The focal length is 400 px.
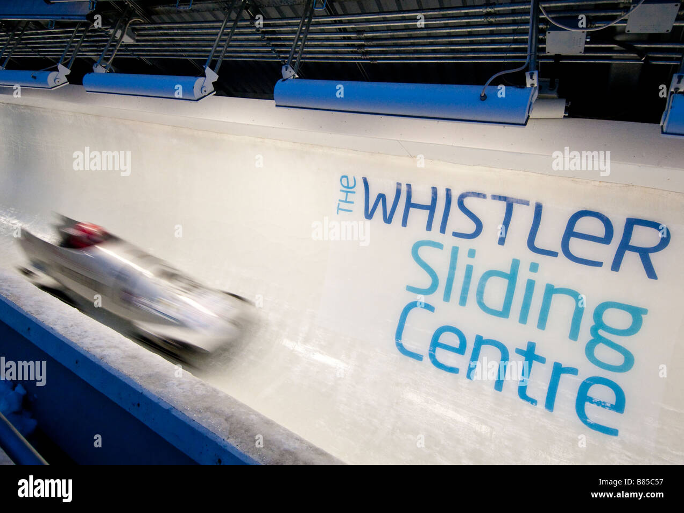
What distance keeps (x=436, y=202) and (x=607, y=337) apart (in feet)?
5.19

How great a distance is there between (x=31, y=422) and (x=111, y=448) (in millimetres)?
720

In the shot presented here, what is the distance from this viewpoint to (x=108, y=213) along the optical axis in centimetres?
564

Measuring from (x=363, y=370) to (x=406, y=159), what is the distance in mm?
1850

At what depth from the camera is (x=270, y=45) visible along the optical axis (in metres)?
3.59

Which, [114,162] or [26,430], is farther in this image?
[114,162]

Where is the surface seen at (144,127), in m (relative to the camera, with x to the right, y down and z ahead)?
(-2.63, -1.71, 5.35)

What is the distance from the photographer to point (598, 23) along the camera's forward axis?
7.05ft

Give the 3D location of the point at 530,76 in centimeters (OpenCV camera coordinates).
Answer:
(97, -93, 208)

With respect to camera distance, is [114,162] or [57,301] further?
[114,162]

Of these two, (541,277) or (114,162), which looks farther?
(114,162)

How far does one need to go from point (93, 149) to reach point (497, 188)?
5.79 m

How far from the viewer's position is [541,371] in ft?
9.60

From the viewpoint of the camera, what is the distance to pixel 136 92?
335 cm

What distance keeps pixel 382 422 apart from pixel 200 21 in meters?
3.75

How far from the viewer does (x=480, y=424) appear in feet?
9.63

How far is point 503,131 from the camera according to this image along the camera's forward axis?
2.58 meters

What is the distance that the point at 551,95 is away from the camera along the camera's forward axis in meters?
2.46

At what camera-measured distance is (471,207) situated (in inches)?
129

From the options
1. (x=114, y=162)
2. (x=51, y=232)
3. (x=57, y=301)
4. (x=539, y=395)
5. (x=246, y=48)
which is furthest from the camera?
(x=114, y=162)

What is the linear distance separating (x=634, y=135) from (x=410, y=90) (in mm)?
1262

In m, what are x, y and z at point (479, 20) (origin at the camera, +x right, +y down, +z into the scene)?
(0.82, -1.41, 2.40)

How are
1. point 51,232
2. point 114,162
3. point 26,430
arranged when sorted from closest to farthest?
point 26,430 < point 51,232 < point 114,162
